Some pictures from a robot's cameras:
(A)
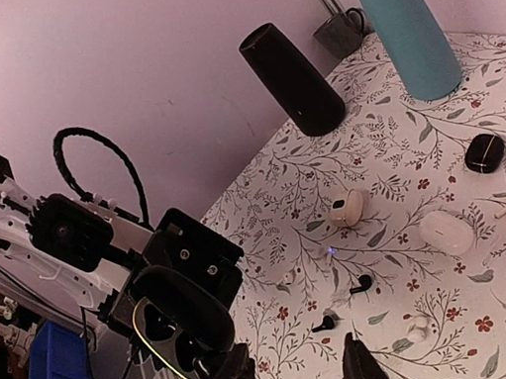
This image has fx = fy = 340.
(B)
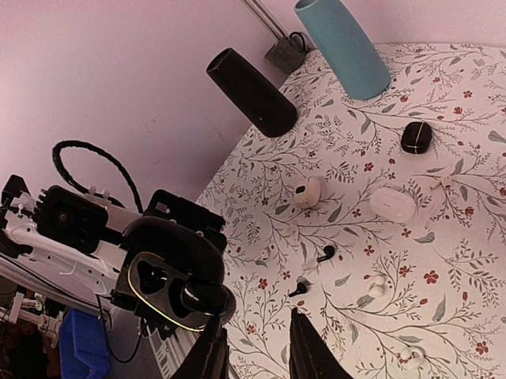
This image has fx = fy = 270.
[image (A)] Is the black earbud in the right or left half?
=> right
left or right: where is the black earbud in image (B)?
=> right
